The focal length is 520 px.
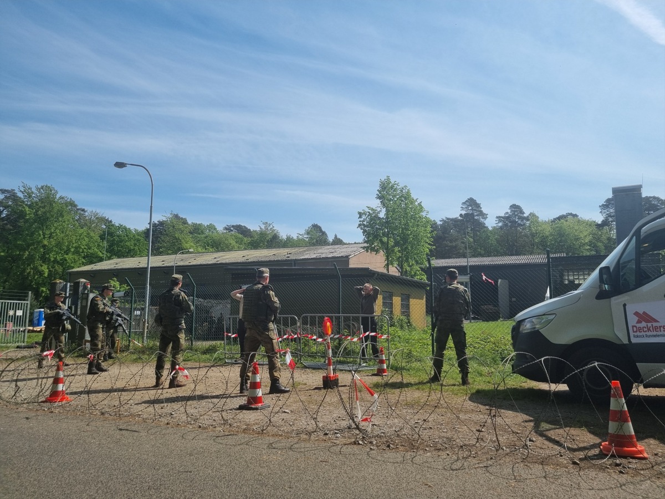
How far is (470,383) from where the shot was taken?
909 centimetres

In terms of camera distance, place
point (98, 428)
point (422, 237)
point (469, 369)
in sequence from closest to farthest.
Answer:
point (98, 428) < point (469, 369) < point (422, 237)

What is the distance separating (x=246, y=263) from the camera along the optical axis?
124 ft

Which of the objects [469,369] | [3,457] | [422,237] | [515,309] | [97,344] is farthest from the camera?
[422,237]

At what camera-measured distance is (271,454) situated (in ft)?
16.2

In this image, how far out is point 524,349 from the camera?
7637 mm

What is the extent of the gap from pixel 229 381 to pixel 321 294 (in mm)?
14236

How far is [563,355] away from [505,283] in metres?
22.7

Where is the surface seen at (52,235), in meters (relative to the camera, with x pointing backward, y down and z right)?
(-52.53, -1.44, -28.47)

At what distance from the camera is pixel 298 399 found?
26.2 ft

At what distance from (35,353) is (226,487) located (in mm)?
13391

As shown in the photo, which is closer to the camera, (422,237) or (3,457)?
(3,457)

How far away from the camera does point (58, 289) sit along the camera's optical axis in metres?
15.5

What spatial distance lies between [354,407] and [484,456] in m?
2.52

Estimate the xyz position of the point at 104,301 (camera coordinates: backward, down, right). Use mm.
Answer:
(-11750, 1193, -5194)

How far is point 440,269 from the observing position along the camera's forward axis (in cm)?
4147

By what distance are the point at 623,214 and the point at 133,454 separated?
1201 centimetres

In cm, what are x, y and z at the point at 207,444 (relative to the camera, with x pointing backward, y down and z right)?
(-532, 201, -129)

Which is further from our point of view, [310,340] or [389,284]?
[389,284]

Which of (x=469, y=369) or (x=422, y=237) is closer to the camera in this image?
(x=469, y=369)

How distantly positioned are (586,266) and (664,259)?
360 cm

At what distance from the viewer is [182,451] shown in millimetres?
5082

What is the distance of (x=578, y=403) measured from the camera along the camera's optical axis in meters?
7.42
